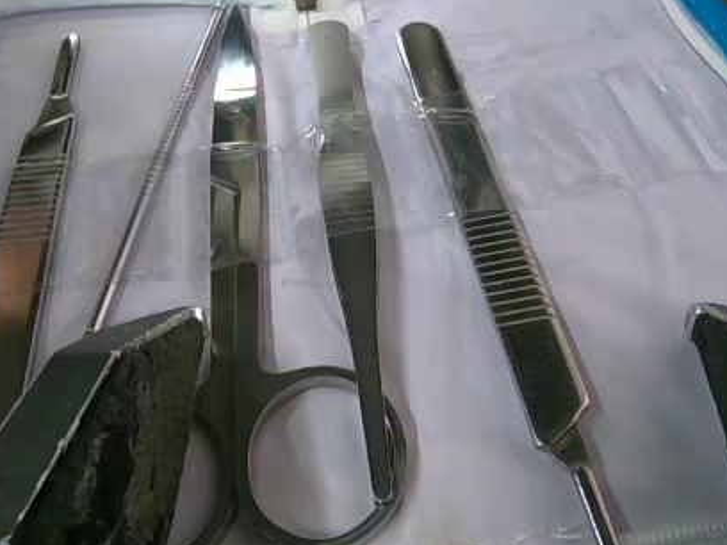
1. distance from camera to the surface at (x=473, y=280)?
111 mm.
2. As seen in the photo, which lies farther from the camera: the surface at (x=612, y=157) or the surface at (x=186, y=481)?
The surface at (x=612, y=157).
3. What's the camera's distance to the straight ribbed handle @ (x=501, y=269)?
110 mm.
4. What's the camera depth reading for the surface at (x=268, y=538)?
87 mm.
